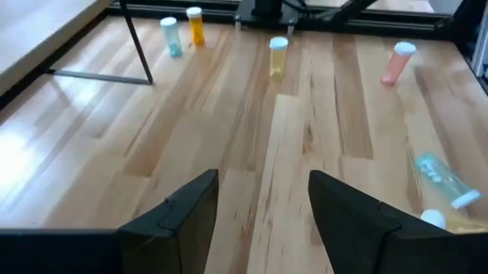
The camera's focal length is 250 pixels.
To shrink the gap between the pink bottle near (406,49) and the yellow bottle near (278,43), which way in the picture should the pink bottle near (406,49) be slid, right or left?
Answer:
left
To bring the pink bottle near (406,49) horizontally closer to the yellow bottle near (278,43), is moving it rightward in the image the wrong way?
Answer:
yes
